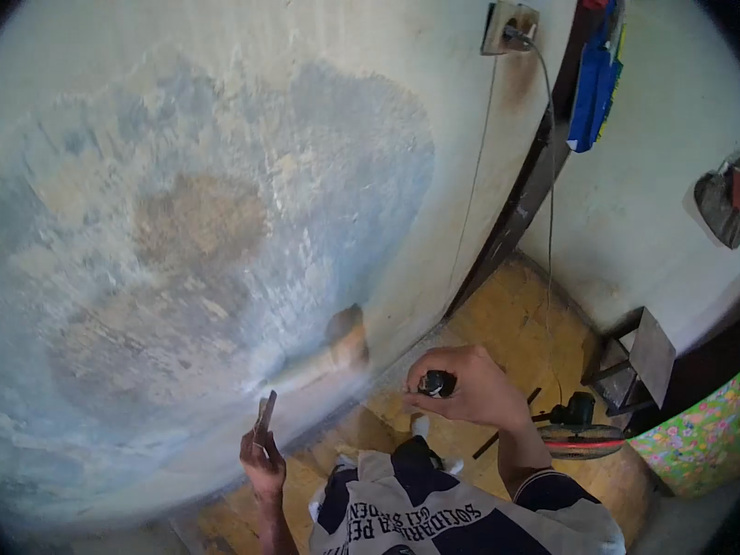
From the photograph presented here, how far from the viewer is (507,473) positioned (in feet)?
1.10

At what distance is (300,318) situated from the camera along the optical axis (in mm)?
410

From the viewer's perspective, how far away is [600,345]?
1450 millimetres

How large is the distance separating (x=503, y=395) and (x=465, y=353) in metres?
0.07

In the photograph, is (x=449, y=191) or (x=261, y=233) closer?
(x=261, y=233)

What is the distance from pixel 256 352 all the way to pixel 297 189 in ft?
0.85

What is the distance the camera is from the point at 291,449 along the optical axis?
1265 millimetres

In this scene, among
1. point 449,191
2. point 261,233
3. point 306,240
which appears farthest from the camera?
point 449,191

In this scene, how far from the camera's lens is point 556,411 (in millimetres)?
977

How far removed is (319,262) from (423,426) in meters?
1.35

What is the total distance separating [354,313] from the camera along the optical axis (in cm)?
55.2

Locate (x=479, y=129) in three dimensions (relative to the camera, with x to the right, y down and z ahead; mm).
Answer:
(176, -235, 383)

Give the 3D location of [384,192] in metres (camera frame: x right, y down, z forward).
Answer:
(0.018, -0.103, 0.336)

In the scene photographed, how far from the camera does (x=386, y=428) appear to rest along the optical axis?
1.38 metres

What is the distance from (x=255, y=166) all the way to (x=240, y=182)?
0.02 metres

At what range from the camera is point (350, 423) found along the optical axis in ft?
4.51

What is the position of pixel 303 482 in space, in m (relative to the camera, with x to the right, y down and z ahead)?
(-0.352, 1.121, 1.227)

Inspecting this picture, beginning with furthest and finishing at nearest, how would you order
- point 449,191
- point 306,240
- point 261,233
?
point 449,191 → point 306,240 → point 261,233

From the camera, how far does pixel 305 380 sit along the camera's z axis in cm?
64.6

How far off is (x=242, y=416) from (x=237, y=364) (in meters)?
0.25

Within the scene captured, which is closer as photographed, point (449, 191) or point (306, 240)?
point (306, 240)

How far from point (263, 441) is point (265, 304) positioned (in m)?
0.24
